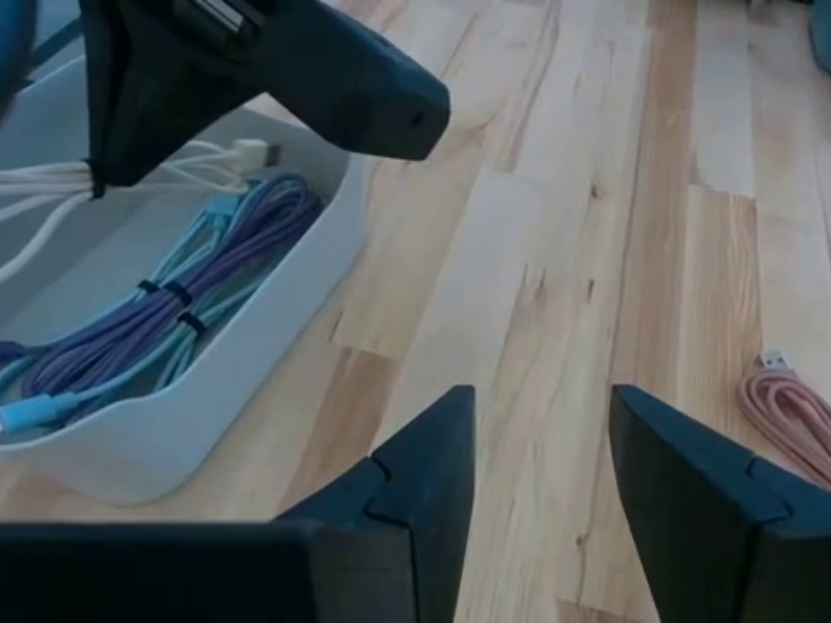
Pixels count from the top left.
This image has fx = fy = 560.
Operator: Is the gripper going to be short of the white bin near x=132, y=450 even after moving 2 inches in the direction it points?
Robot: Yes.
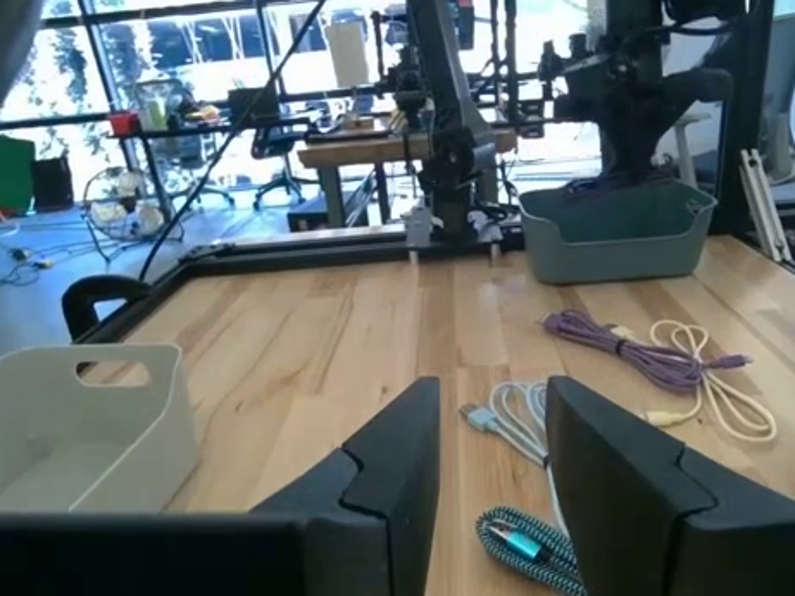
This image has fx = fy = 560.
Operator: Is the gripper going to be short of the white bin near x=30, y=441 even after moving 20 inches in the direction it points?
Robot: No.
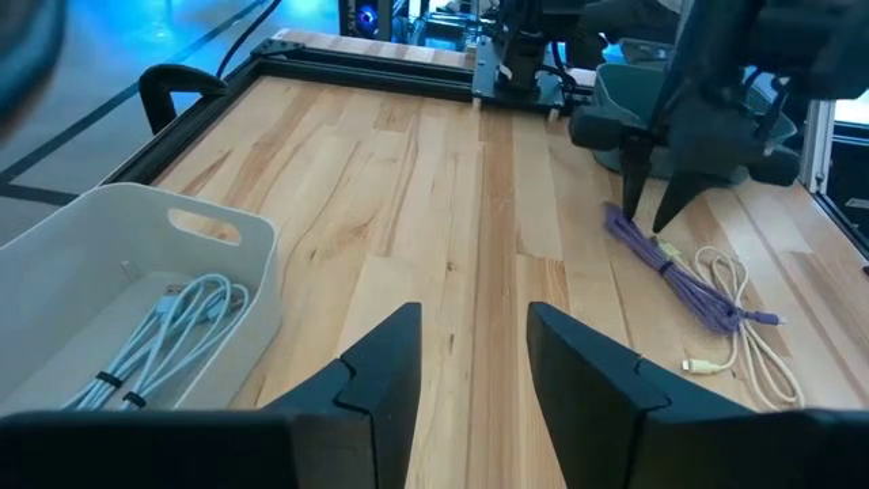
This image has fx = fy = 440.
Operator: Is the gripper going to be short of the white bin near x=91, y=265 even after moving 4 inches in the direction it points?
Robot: Yes.
